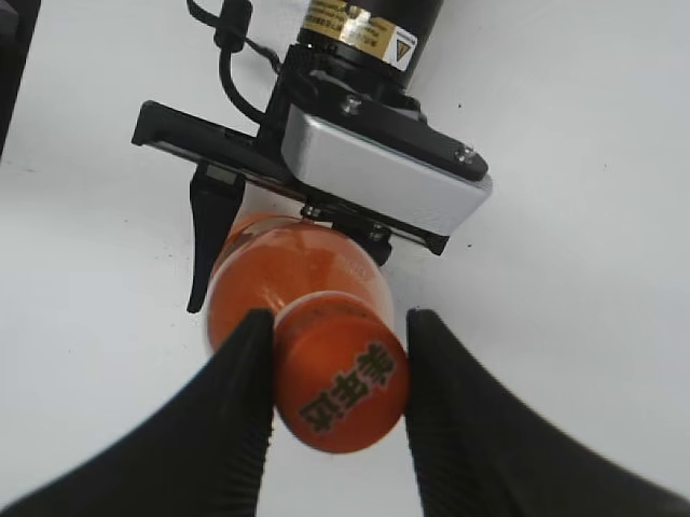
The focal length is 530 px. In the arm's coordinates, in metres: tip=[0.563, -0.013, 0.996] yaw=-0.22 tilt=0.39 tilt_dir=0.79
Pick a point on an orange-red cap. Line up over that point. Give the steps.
Orange-red cap: at (344, 388)
Spot straight below the gripper: (342, 350)
Offset right in the image ~ -0.004 m
Offset up in the image ~ -0.002 m
Image right, in the arm's axes = (cos(yaw), sin(yaw)) = (cos(-0.22), sin(-0.22)) = (0.976, -0.218)
Image up, in the arm's axes = (-sin(yaw), cos(yaw)) = (0.218, 0.976)
Move = offset right * image right + offset up * image up = -0.004 * (0.976, -0.218) + (-0.002) * (0.218, 0.976) = (-0.004, -0.001) m
New position = tip + move = (0.563, -0.013) + (-0.004, -0.001) = (0.559, -0.014) m
Length of the move = sqrt((-0.004)**2 + (-0.001)**2) = 0.004 m
Lined up to begin with (within 0.02 m)? 0.004 < 0.02, so yes
